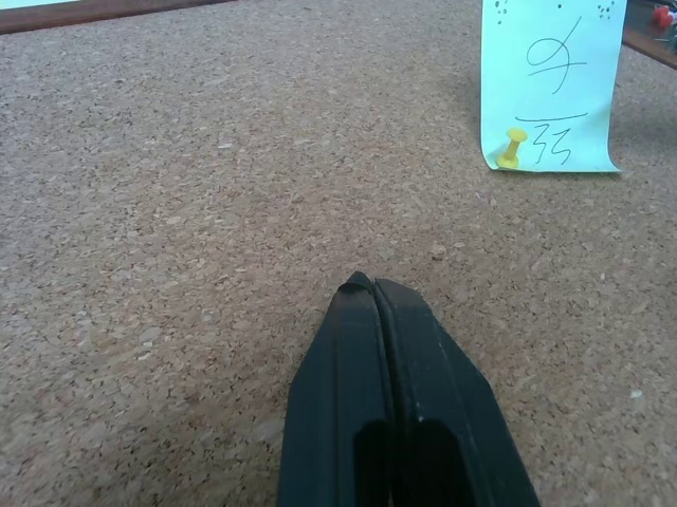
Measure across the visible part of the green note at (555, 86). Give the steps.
Actual size ~ 4.6 cm
Opposite edges: (481, 86), (614, 86)
Size in the image = 614 - 481 = 133 px
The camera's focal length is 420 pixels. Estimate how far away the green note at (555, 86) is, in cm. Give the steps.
Distance = focal length * actual size / size in the image = 420 * 4.6 / 133 = 14.5 cm
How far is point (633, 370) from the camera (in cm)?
10.1
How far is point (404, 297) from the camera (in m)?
0.09
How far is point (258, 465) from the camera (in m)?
0.08
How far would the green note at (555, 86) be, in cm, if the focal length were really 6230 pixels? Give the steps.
Distance = focal length * actual size / size in the image = 6230 * 4.6 / 133 = 215.5 cm
